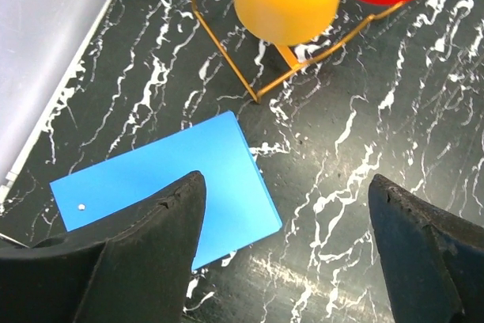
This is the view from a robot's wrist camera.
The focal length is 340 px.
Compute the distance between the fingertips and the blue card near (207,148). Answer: Estimated at 29 cm.
